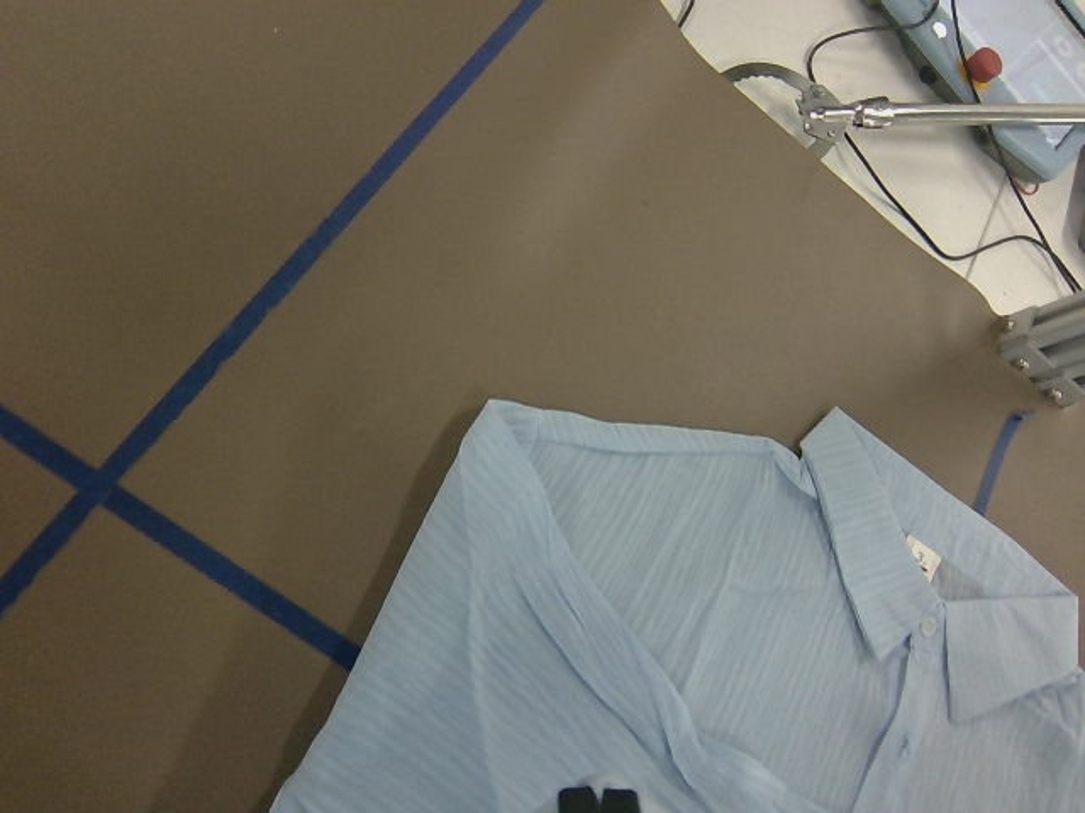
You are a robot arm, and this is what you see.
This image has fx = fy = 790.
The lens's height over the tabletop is 35.4 cm.
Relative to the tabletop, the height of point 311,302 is 0.0 cm.
